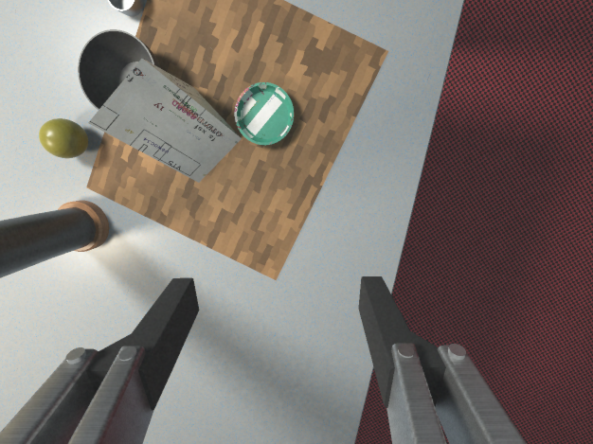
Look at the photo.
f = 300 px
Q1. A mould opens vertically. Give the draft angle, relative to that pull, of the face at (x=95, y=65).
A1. 20°

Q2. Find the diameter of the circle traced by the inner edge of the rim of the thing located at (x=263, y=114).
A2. 85 millimeters

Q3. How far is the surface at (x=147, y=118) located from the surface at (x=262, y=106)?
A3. 168 millimeters

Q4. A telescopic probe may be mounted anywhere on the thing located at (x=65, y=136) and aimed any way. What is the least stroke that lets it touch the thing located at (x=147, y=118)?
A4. 100 millimeters

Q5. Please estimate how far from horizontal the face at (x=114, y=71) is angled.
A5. 41°

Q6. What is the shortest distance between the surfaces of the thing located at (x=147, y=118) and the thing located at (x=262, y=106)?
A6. 10 millimeters

